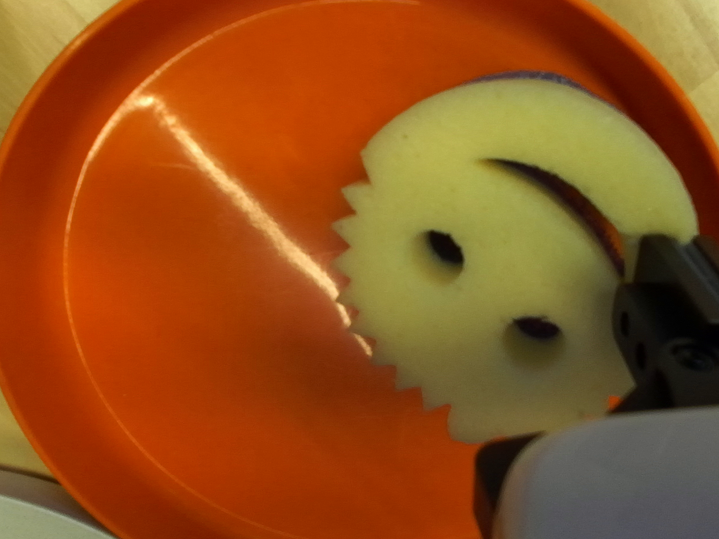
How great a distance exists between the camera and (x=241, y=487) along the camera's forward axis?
25.9cm

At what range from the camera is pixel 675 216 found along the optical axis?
0.140 metres

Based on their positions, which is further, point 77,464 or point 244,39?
point 77,464

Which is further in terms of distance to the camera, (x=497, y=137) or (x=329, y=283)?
(x=329, y=283)

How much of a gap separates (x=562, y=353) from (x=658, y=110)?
78 millimetres

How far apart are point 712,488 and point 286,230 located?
0.559ft

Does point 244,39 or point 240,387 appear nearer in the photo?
point 244,39

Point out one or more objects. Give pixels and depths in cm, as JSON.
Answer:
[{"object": "sponge", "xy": [481, 243], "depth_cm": 16.2}, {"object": "orange plate", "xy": [177, 304], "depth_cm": 23.1}]

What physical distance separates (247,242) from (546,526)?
0.170 m

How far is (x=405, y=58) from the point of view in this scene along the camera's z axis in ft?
0.628

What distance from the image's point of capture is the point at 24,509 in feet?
0.884

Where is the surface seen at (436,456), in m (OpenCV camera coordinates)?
(0.032, 0.076, 0.248)

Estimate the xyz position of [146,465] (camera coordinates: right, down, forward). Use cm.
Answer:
(-8.3, 7.8, 25.3)

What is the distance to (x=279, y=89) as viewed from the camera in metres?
0.199

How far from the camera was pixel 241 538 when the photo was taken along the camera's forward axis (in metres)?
0.261

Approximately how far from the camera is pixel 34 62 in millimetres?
205

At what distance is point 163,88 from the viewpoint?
7.94 inches

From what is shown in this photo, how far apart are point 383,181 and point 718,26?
117 mm
